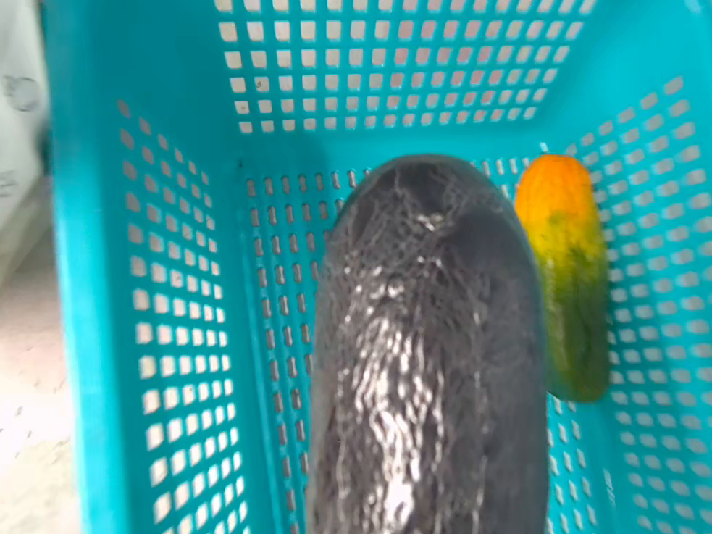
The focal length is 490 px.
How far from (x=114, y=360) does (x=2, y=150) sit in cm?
6.2

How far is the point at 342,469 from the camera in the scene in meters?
0.064

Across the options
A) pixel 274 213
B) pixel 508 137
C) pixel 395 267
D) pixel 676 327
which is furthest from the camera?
pixel 508 137

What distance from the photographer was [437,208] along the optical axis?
0.227 ft

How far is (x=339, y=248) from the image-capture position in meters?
0.075

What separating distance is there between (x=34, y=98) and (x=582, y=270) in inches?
8.98

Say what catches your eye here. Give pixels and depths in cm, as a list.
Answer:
- eggplant (426, 401): 6.2 cm

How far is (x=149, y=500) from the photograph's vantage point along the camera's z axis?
154 millimetres

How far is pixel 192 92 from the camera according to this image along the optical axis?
22.9cm

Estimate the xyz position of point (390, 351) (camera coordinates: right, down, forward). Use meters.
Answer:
(0.005, 0.011, 0.065)

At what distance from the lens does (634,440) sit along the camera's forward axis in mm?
248

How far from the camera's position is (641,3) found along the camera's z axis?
21.7 cm

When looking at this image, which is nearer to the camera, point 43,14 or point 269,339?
point 43,14

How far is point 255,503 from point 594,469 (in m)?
0.187

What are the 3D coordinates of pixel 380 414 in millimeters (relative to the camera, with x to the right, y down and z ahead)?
(4, 18, 63)

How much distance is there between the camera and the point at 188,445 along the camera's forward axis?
0.184 m

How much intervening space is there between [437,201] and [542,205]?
0.656ft

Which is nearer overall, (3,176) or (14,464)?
(3,176)
